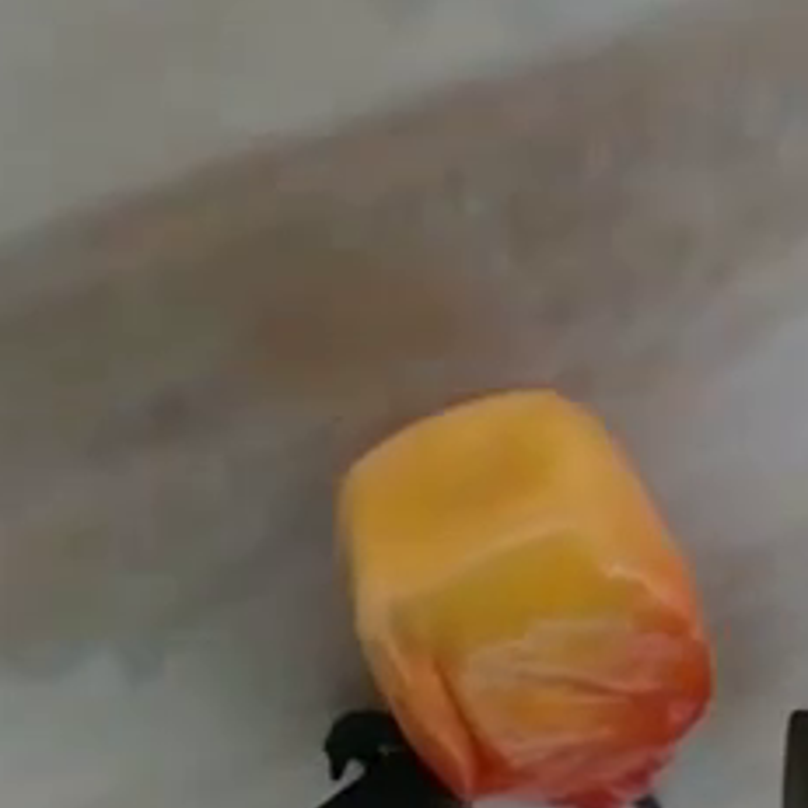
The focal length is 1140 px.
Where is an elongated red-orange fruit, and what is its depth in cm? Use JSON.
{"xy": [526, 613], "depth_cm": 7.6}
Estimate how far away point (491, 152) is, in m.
0.082
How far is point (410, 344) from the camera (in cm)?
8.7
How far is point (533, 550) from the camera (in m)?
0.076
